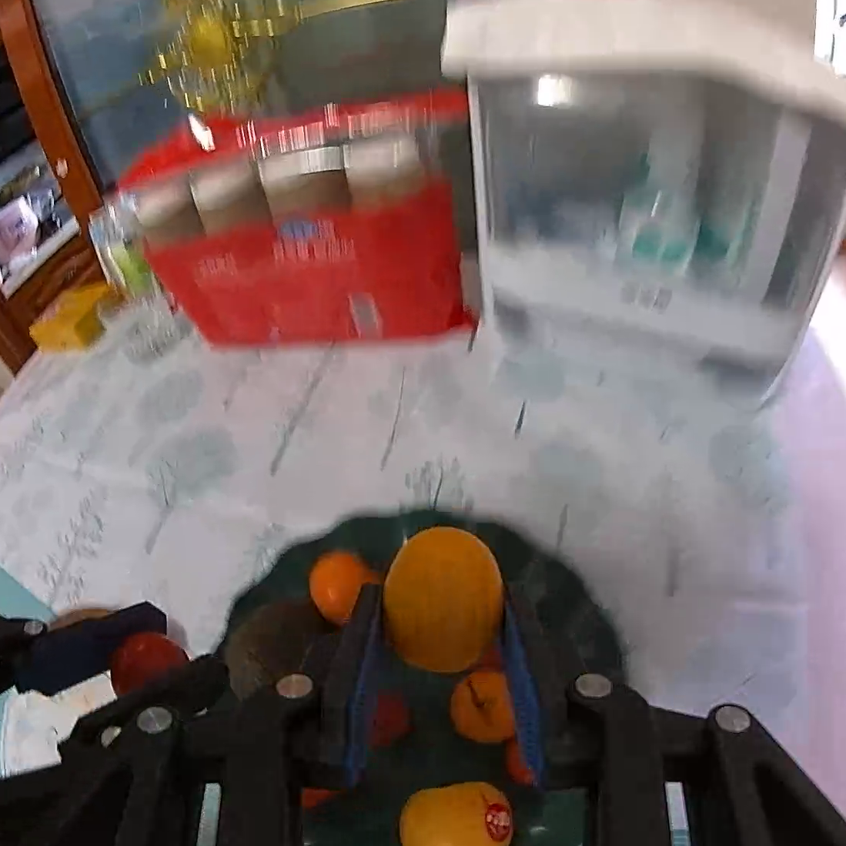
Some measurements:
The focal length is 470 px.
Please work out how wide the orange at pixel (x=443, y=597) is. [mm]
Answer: 29mm
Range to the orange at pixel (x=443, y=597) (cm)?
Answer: 10.5cm
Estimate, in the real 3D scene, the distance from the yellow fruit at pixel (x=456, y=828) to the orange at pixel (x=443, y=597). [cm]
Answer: 13.9cm
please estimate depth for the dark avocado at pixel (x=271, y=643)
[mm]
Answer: 215mm
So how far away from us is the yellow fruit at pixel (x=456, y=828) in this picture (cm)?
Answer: 16.2cm
